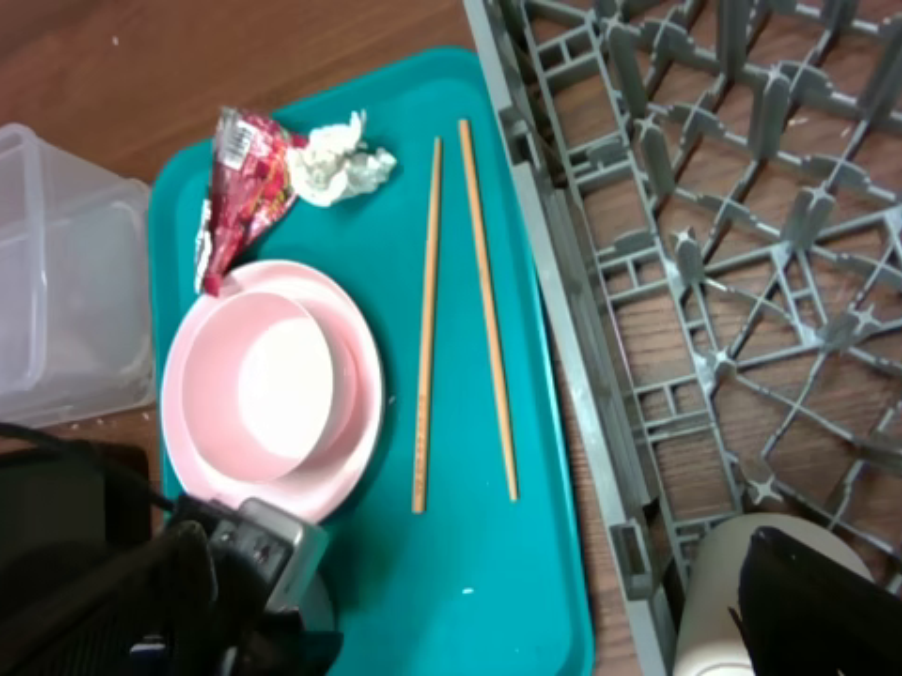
Robot self-check: advance 50 cm in gripper direction; still short of the white tissue at pixel x=339, y=171? True or false?
False
how far till the fingertips are even with the red wrapper at pixel x=250, y=196
Roughly is fine.
Approx. 36 cm
Which side would I find the red wrapper at pixel x=250, y=196 on relative to my fingers, left or right?
Left
